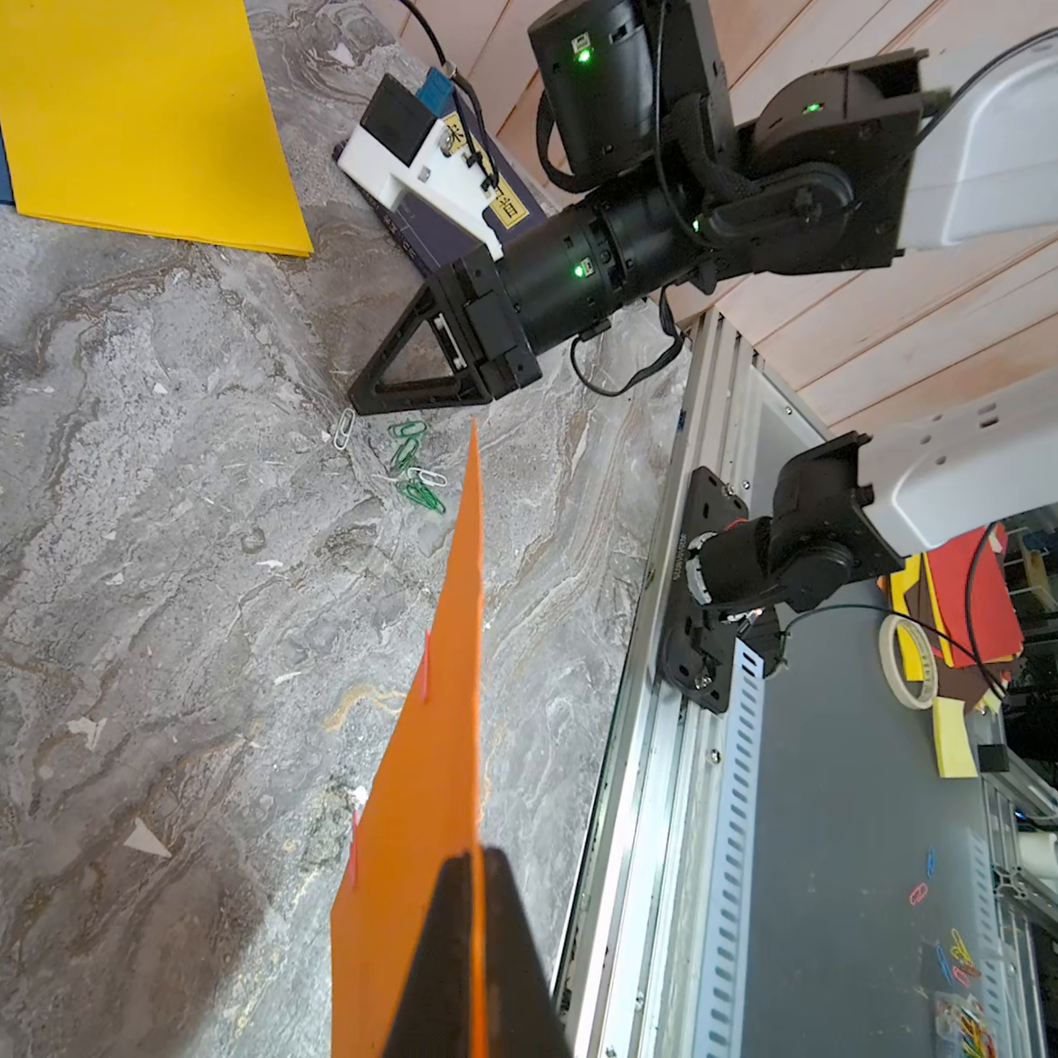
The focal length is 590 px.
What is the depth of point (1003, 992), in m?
0.54
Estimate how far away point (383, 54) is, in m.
0.47
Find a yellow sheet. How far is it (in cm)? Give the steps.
Location: (139, 130)
Opposite edges: (2, 127), (275, 127)
Size in pixels = 275 - 2 = 273 px
True size ≈ 14.6 cm
Distance from the camera = focal length × true size / size in pixels = 590 × 14.6 / 273 = 31.6 cm
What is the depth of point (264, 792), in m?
0.27
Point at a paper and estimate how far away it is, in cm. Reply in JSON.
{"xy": [957, 765], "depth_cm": 60.4}
